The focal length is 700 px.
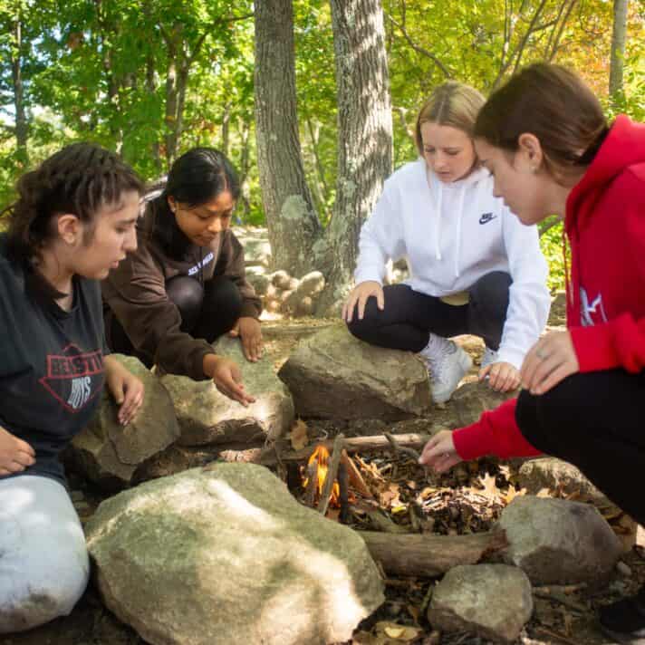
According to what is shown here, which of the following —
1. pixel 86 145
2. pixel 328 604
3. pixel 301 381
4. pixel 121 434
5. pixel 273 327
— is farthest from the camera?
pixel 273 327

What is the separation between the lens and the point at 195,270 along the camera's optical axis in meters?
3.47

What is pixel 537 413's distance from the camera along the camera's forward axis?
193cm

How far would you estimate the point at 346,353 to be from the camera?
11.1 feet

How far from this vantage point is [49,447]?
227 cm

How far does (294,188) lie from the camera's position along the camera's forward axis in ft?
20.8

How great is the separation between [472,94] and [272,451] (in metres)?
1.75

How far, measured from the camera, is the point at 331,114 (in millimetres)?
13281

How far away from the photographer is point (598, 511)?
2.29 metres

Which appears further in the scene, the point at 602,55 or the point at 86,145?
the point at 602,55

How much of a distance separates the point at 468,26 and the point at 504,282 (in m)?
7.35

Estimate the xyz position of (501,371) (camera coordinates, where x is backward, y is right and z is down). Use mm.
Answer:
(-2879, 740, 204)

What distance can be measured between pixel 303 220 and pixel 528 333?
3685 millimetres

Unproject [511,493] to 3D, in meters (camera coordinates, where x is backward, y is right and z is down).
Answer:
(-2.60, 0.71, 0.64)

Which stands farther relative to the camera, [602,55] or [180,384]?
[602,55]

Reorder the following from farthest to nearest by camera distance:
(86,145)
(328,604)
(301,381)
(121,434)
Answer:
(301,381) > (121,434) > (86,145) > (328,604)

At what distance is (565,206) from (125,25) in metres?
7.32

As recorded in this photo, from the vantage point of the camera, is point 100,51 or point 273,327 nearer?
point 273,327

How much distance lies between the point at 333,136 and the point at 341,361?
15810 millimetres

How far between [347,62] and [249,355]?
3.08 meters

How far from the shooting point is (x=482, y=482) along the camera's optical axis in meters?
2.67

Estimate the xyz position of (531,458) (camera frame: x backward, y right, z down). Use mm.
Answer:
(-2744, 823, 538)

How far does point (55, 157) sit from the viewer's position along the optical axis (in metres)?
2.24
